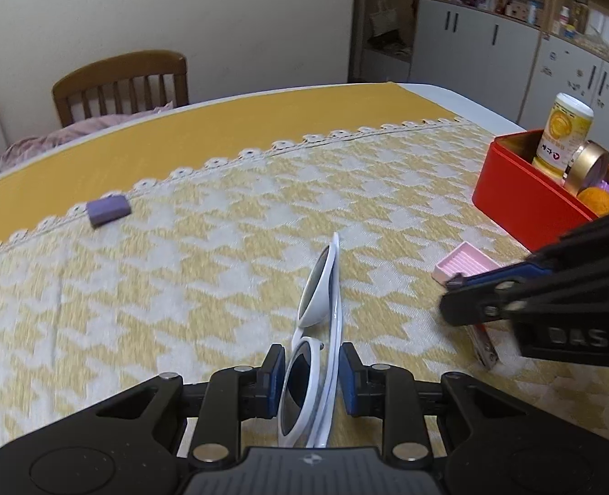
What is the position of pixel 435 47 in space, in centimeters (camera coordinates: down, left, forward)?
(-148.9, -93.9, 205.7)

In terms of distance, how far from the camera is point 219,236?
0.239 metres

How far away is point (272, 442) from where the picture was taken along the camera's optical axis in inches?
5.33

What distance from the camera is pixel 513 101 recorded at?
1.705 m

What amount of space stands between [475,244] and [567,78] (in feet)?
6.443

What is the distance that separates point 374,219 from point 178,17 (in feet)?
3.331

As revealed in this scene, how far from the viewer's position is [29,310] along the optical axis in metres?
0.182

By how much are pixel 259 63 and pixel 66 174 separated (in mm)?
959

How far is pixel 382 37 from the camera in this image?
2600 mm

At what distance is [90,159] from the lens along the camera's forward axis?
335 millimetres

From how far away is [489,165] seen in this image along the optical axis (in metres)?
0.253

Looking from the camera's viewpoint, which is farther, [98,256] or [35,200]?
[35,200]

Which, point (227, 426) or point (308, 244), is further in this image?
point (308, 244)

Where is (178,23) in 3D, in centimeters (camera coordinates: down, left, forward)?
(-70.9, 39.5, 84.9)

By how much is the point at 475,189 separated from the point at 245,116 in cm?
28.0

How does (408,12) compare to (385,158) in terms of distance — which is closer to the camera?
(385,158)

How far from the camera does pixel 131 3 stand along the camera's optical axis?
725 mm
